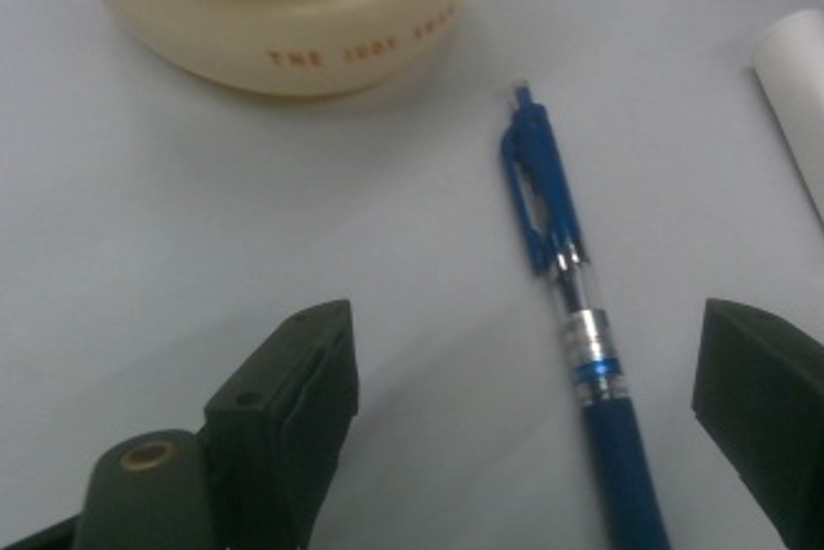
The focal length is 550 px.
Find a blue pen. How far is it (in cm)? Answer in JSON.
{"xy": [537, 187], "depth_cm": 14.8}
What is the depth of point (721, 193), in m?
0.170
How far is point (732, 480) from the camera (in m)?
0.134
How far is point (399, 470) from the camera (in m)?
0.119
